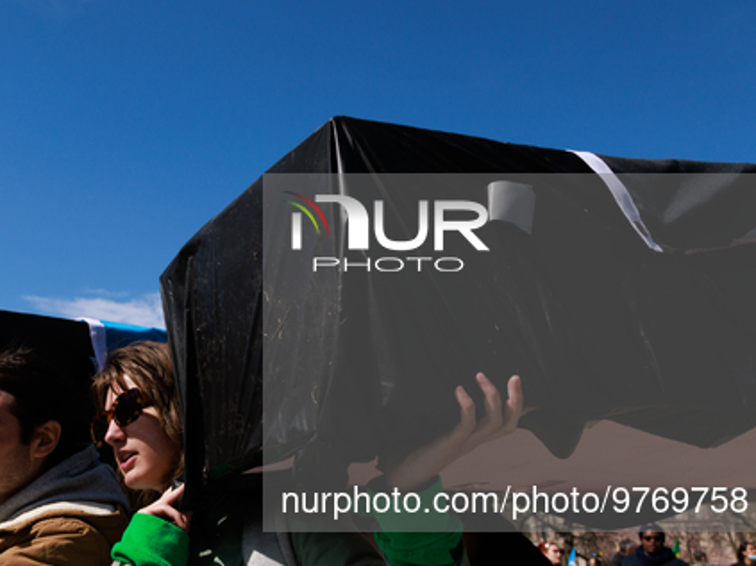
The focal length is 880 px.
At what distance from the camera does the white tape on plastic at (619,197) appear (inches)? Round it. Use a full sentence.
From where the picture was taken, the white tape on plastic at (619,197) is about 86 inches away.
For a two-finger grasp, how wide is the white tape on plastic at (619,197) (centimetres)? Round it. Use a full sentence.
The breadth of the white tape on plastic at (619,197) is about 4 centimetres.
